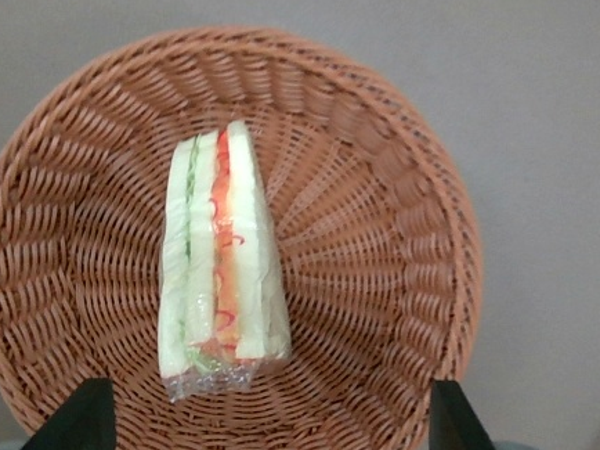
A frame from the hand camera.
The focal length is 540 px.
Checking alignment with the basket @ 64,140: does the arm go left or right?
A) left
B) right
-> A
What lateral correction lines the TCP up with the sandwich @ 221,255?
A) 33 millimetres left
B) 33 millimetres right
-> A
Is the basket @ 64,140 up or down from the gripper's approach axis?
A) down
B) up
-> B
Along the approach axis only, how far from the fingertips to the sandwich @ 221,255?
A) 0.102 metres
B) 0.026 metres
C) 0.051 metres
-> A
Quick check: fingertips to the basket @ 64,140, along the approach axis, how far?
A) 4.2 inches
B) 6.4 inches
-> B
